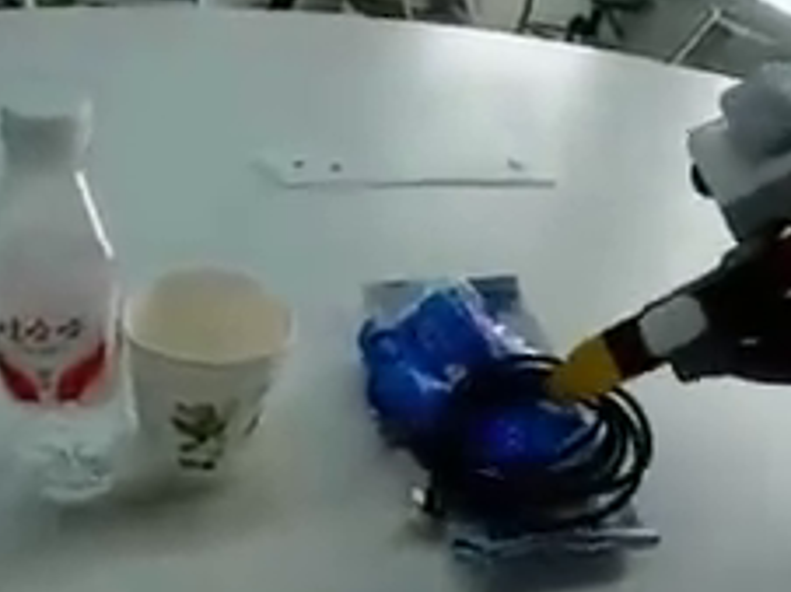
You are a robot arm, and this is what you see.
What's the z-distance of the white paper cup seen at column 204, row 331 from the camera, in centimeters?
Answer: 32.1 cm.
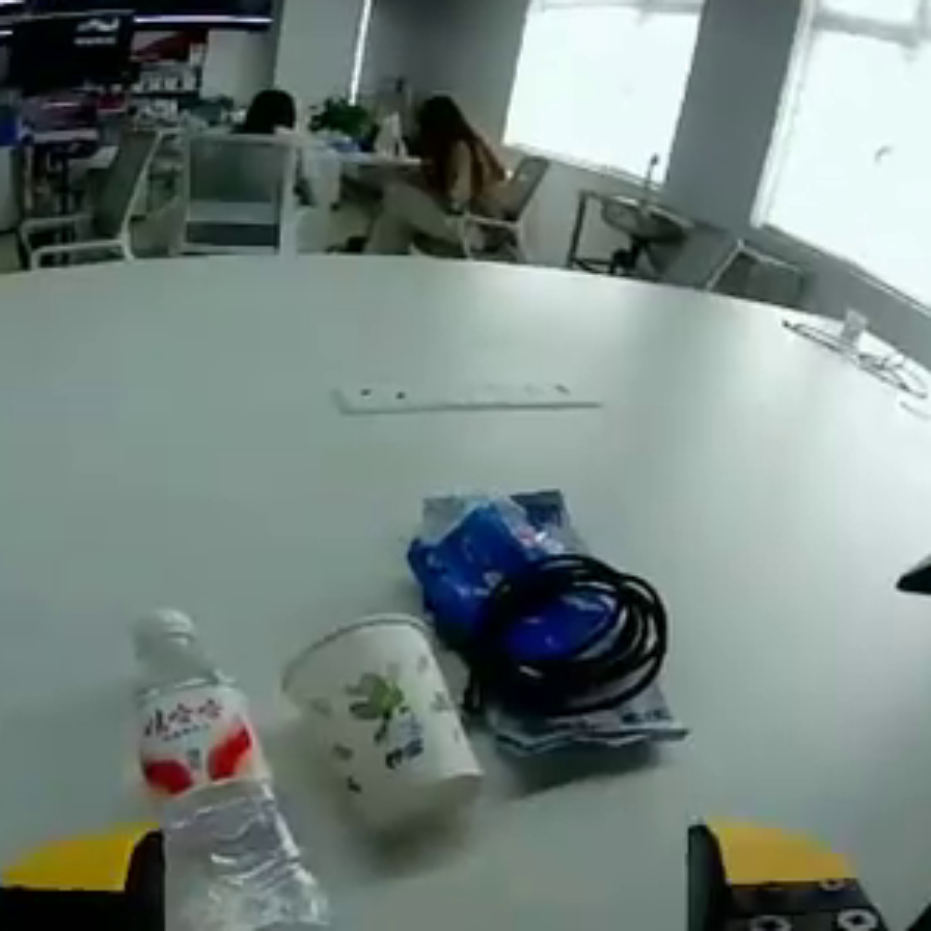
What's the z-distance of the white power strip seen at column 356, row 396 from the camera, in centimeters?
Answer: 60.9 cm.
